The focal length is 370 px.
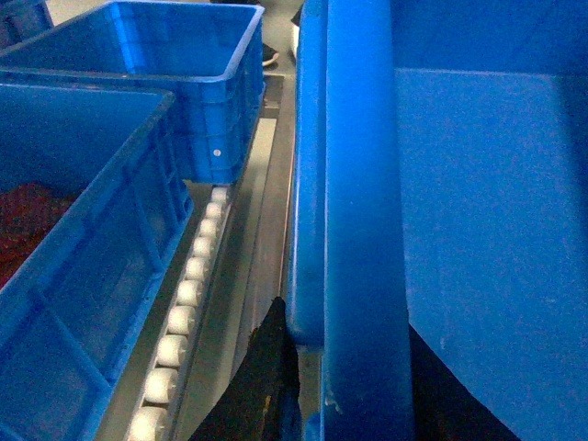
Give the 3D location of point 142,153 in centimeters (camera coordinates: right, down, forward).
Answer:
(-15.6, -7.4, 36.0)

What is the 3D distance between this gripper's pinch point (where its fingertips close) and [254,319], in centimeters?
29.9

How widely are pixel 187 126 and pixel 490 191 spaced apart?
0.380 metres

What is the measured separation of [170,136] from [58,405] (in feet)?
0.924

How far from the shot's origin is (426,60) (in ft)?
0.915

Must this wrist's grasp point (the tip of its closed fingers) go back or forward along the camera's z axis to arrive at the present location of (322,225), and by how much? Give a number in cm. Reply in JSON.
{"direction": "back", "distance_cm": 2.4}

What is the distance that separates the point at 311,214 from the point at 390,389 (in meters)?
0.039

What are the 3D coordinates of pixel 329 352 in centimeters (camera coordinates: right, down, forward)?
(0.4, 2.1, 6.3)

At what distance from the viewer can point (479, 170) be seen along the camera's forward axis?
252 mm

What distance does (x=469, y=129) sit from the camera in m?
0.267

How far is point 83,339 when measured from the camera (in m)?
0.291

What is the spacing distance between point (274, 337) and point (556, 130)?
27.2 centimetres

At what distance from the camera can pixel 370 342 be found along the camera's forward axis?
0.064 meters

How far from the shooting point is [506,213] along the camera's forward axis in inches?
9.55

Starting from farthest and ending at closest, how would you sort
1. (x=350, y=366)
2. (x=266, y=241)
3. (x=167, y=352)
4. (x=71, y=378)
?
1. (x=266, y=241)
2. (x=167, y=352)
3. (x=71, y=378)
4. (x=350, y=366)

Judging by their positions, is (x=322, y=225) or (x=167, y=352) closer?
(x=322, y=225)

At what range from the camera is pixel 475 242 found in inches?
9.22

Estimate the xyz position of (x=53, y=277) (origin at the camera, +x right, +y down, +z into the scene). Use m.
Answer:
(-0.169, 0.032, 0.249)

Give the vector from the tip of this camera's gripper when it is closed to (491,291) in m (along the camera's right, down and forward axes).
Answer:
(0.107, 0.016, 0.127)

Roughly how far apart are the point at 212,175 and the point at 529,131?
41.3cm

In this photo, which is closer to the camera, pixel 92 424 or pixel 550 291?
pixel 550 291

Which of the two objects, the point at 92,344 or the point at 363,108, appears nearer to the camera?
the point at 363,108

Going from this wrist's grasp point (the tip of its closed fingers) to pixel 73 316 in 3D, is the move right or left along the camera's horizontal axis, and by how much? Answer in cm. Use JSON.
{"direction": "left", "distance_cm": 18.0}

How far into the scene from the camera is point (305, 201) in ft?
0.281

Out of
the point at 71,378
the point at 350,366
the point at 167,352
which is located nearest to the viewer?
the point at 350,366

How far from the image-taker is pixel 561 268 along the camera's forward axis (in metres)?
0.233
